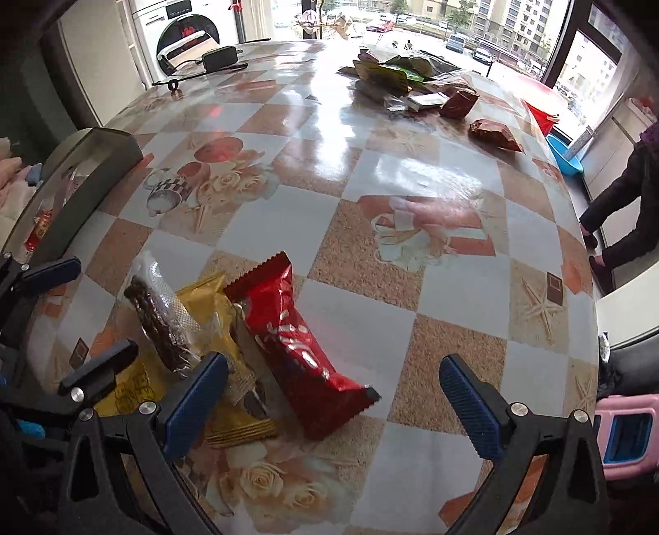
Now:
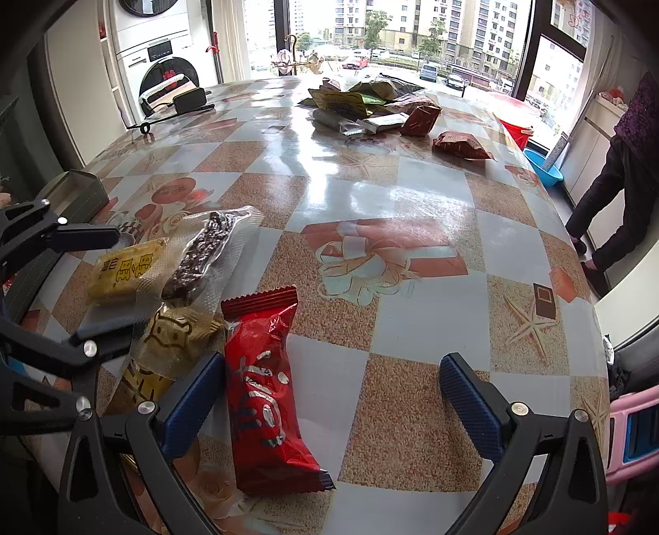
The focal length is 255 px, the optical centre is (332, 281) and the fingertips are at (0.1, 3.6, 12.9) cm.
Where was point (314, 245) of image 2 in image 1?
[369, 215]
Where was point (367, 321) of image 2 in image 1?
[415, 285]
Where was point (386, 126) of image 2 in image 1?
[427, 106]
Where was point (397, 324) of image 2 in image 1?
[438, 291]
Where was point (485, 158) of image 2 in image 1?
[515, 150]
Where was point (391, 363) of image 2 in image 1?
[433, 323]
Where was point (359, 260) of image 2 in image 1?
[409, 233]
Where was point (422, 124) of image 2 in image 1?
[461, 108]
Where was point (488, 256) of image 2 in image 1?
[512, 242]
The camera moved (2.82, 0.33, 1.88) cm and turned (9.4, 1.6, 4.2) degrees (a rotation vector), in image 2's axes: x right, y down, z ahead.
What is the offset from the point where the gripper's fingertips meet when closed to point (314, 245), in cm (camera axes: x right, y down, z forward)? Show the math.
In image 1: (369, 215)
Lens distortion: small
Corrected for the turn = (369, 215) rotated by (-9.4, -1.6, -4.2) degrees = (358, 256)
Parallax in x = 358 - 314 = 44 px
Pixels from centre = 358 - 332 = 26 px
Depth = (focal length * move right - pixels from centre * move ahead) / parallax = (255 * 2.82 - 26 * 1.88) / 44 = (719.1 - 48.88) / 44 = 670.22 / 44 = 15.2 cm
Right of the camera = (x - centre x) * depth / focal length = (314 - 332) * 15.2 / 255 = -1.1 cm
Down from the camera = (y - centre y) * depth / focal length = (245 - 281) * 15.2 / 255 = -2.1 cm
Offset = (right, down, depth) - fingertips = (-1.1, -2.1, 15.2) - (0.1, 3.6, 12.9) = (-1.2, -5.7, 2.3) cm
If I closed now, would that point be between the fingertips? no
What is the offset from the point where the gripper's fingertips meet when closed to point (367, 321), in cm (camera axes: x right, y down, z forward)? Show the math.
In image 1: (415, 285)
Lens distortion: small
Corrected for the turn = (415, 285) rotated by (-9.4, -1.6, -4.2) degrees = (410, 321)
Parallax in x = 410 - 367 = 43 px
Pixels from centre = 410 - 332 = 78 px
Depth = (focal length * move right - pixels from centre * move ahead) / parallax = (255 * 2.82 - 78 * 1.88) / 43 = (719.1 - 146.64) / 43 = 572.46 / 43 = 13.3 cm
Right of the camera = (x - centre x) * depth / focal length = (367 - 332) * 13.3 / 255 = 1.8 cm
Down from the camera = (y - centre y) * depth / focal length = (321 - 281) * 13.3 / 255 = 2.1 cm
Offset = (right, down, depth) - fingertips = (1.8, 2.1, 13.3) - (0.1, 3.6, 12.9) = (1.7, -1.5, 0.4) cm
If I closed now, would that point be between the fingertips? maybe
